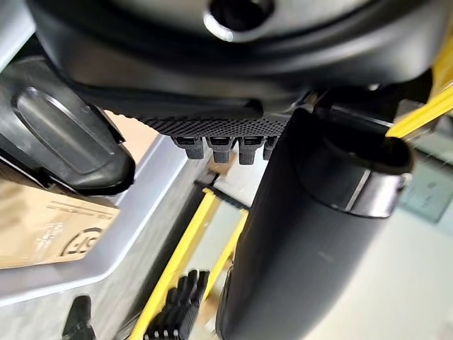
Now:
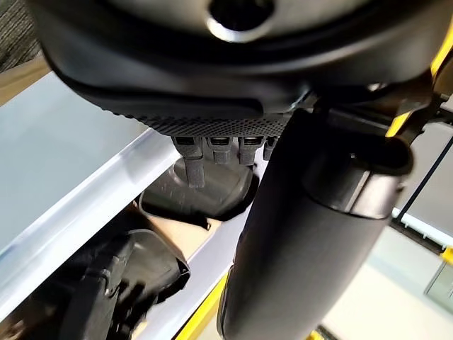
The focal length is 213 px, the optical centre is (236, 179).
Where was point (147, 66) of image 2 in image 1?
on the gripper
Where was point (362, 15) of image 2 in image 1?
on the gripper
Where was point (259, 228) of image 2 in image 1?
on the gripper
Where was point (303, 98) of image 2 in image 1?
on the gripper
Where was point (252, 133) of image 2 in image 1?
on the gripper
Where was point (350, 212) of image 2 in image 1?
on the gripper
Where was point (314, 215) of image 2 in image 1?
on the gripper
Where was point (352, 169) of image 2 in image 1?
on the gripper
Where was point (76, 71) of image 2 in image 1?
on the gripper
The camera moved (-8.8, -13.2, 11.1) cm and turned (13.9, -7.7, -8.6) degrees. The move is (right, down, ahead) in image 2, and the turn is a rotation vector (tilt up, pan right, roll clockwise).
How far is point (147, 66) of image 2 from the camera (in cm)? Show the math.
In image 1: it moves with the camera, so can't triangulate
Depth by eye ≈ 4.7 cm
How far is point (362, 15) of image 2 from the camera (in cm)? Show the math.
In image 1: it moves with the camera, so can't triangulate
Depth by eye ≈ 3.8 cm
